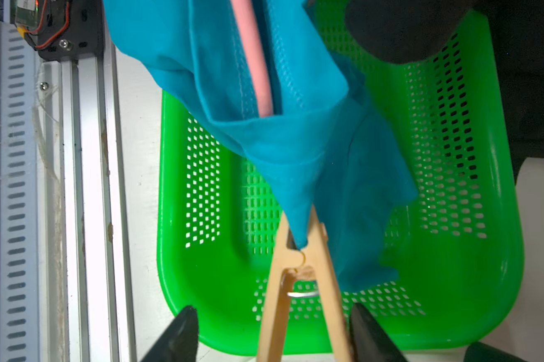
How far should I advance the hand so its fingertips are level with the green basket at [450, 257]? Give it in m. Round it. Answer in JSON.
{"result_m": 0.12}
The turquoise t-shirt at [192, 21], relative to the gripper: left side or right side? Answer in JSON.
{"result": "left"}
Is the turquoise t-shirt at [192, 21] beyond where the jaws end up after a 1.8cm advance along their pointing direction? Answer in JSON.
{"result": true}
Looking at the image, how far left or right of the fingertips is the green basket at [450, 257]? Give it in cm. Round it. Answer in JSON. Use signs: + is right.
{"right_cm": 15}
